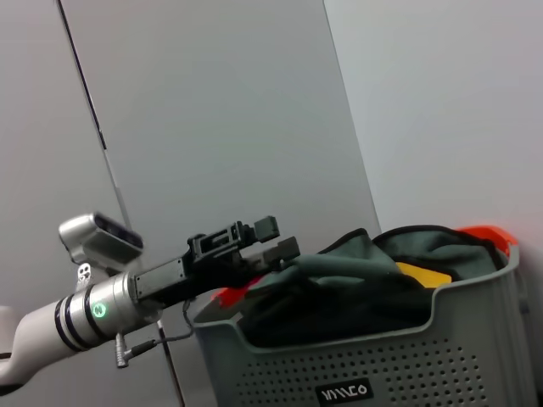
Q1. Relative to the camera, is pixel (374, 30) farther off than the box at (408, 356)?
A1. yes

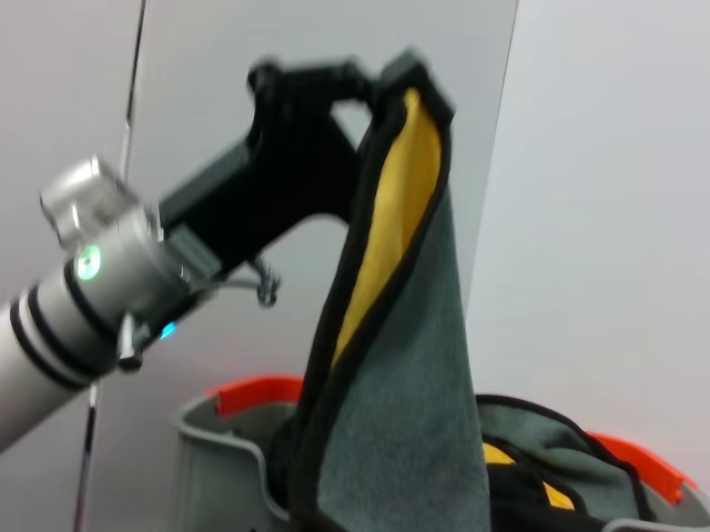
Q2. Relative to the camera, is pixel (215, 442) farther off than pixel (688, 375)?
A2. no

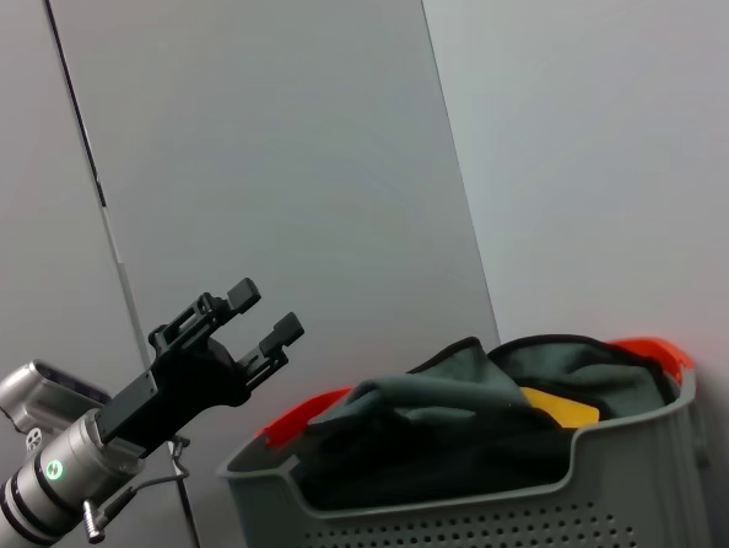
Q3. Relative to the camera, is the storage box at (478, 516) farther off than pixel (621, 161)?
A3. no

